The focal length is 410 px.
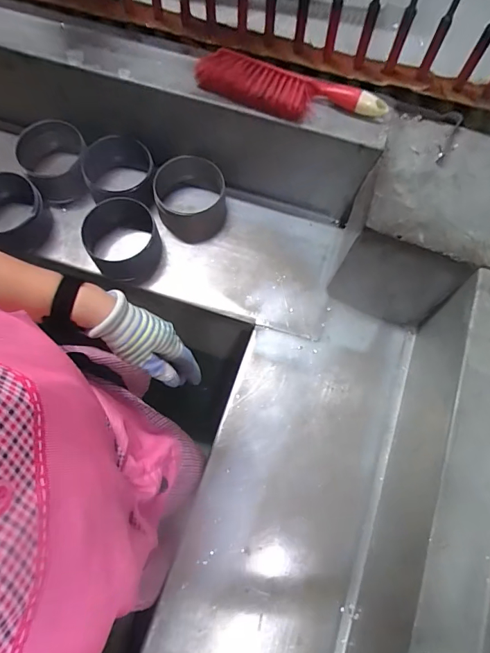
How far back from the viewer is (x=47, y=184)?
0.835 metres

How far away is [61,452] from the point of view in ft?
0.782

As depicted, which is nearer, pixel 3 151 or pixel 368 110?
pixel 368 110

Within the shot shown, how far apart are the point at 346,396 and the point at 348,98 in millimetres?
494

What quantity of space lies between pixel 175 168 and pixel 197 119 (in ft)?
0.352

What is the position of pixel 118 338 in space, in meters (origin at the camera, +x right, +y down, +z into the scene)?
(-0.142, 0.015, 0.453)

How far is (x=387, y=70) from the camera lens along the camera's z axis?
2.302ft

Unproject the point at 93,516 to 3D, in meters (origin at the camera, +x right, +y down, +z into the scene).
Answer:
(-0.097, 0.122, 0.250)

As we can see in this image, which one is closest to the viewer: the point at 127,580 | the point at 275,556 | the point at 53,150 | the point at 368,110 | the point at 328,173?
the point at 127,580

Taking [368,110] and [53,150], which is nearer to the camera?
[368,110]

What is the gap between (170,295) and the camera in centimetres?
80.7

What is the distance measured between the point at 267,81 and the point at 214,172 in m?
0.200

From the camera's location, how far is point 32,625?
189 millimetres

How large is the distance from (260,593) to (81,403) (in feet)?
1.656

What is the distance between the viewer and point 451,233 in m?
0.637

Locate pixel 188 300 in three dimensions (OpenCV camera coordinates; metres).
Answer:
(-0.113, -0.048, 0.806)

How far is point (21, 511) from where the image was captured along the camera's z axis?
0.646 ft

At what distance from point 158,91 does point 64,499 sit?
731 millimetres

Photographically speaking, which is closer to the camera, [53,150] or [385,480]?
[385,480]

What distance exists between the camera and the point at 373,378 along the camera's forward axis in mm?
743

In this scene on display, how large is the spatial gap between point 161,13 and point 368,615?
3.461 ft

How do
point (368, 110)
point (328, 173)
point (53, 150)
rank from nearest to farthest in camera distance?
point (368, 110), point (328, 173), point (53, 150)

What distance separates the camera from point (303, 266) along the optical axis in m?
0.821
